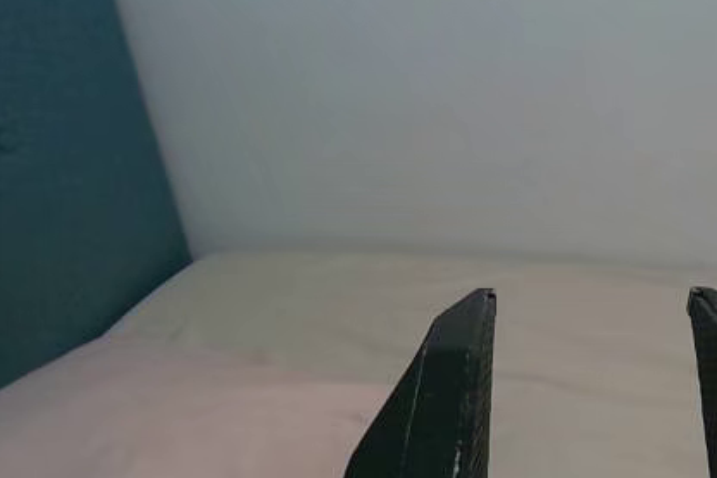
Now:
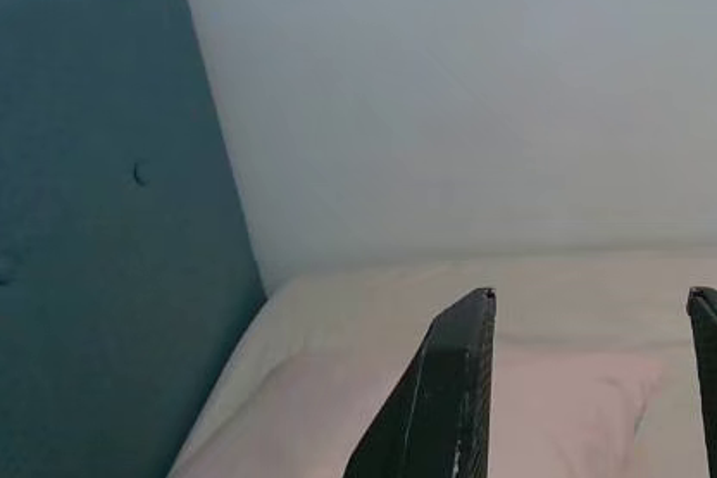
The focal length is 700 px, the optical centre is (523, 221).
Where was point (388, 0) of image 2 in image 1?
out of view
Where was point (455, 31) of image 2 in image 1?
[361, 14]
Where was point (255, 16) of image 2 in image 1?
out of view
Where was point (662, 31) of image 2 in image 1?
[580, 26]
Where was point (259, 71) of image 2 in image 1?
[177, 44]
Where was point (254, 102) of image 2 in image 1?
[174, 75]
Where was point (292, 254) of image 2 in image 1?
[216, 227]
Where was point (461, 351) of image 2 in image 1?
on the gripper
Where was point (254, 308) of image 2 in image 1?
[172, 276]
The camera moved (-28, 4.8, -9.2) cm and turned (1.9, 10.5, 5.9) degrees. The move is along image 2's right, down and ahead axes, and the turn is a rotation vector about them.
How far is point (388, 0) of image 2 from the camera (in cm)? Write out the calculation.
Same point in image 1: out of view, so can't triangulate
Depth ≈ 86.5 cm
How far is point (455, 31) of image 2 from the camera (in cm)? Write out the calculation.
Same point in image 1: (361, 14)
Lens distortion: small
With the camera's turn undone = (361, 14) rotated by (-1.9, -10.5, -5.9) degrees = (200, 52)
Disparity in x = 200 − 455 = -255 px
Pixels from centre = 200 − 523 = -323 px
Depth = (focal length × move right − pixels from centre × move ahead) ÷ disparity = (700 × (-28) − (-323) × (-9.2)) ÷ (-255) = (-19600 − 2971.6) ÷ (-255) = -22571.6 ÷ (-255) = 88.5 cm
